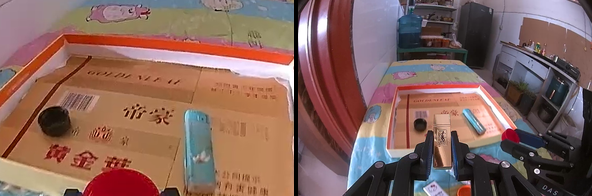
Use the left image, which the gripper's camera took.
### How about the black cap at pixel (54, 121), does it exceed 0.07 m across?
no

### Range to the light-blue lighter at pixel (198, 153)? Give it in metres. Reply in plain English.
Looks like 0.247 m.

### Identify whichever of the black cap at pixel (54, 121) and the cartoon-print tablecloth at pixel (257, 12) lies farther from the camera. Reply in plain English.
The cartoon-print tablecloth is the farther one.

